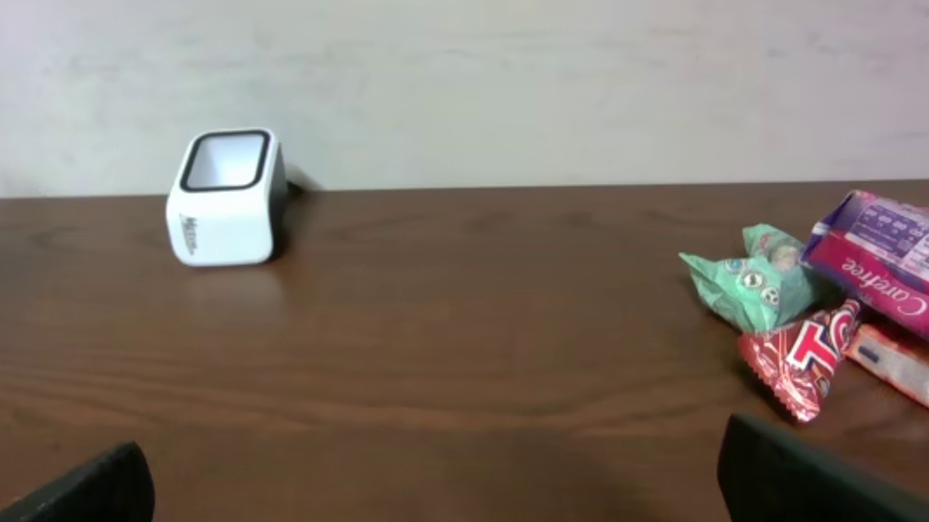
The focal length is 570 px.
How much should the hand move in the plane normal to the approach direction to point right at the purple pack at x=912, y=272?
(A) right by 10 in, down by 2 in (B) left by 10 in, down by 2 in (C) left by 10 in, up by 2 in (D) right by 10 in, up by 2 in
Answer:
A
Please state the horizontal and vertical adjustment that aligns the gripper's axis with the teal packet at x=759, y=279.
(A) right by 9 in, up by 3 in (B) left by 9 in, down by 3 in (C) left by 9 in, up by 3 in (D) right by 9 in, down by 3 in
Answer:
D
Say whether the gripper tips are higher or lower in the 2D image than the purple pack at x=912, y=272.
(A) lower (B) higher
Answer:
A
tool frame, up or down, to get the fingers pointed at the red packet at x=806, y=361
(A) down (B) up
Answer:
A
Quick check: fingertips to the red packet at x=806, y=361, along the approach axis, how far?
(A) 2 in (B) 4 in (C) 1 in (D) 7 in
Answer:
D
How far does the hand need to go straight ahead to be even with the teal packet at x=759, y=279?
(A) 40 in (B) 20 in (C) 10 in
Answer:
C
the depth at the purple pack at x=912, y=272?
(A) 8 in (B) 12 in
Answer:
B
